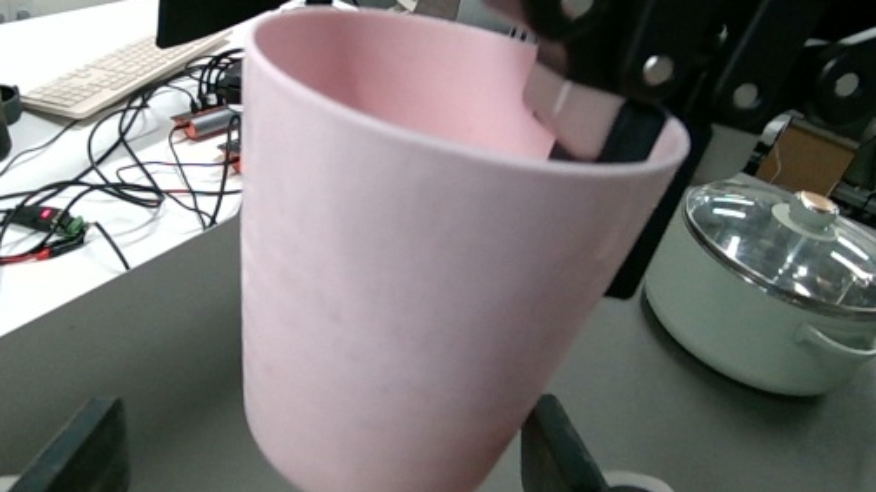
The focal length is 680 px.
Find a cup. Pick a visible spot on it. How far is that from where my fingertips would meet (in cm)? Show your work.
Where the fingertips would meet: at (324, 439), depth ≈ 16.4 cm
Cup: at (428, 263), depth ≈ 10.4 cm
Ahead = object depth - fingertip depth = 10.4 - 16.4 = -6.0 cm
Right of the fingertips ≈ 2.0 cm
Down from the fingertips ≈ -5.0 cm
Distance = √(ahead² + right² + down²) = √((-6.0)² + 2.0² + (-5.0)²) = 8.1 cm
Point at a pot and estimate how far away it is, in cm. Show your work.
Location: (769, 285)
Edges: (721, 371), (828, 200)
Apparent size = √((828 - 721)² + (371 - 200)²) = 202 px
Actual size ≈ 21.8 cm
Distance = focal length · actual size / apparent size = 680 · 21.8 / 202 = 73.4 cm
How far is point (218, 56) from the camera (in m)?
1.159
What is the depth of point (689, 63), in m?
0.122
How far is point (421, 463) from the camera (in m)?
0.132
